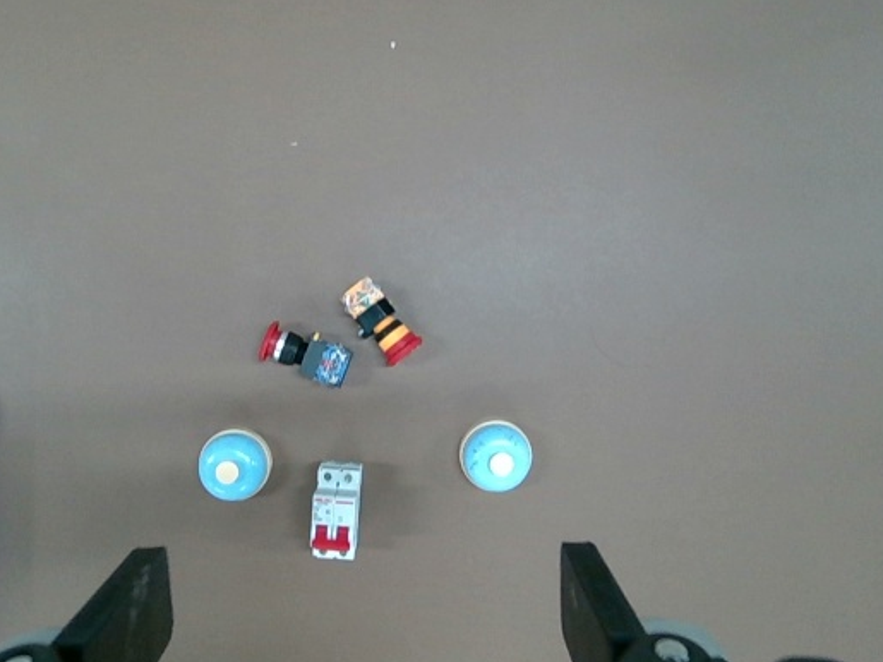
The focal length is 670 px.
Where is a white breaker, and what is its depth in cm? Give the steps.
Position in the image: (333, 530)
Edges: (332, 557), (338, 461)
Size in pixels = sqrt((338 - 332)**2 + (557 - 461)**2) = 96 px
True size ~ 7.8 cm
Distance from the camera = focal length * true size / size in pixels = 670 * 7.8 / 96 = 54.4 cm
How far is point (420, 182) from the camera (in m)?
0.605
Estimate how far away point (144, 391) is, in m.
0.606
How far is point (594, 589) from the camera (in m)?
0.126
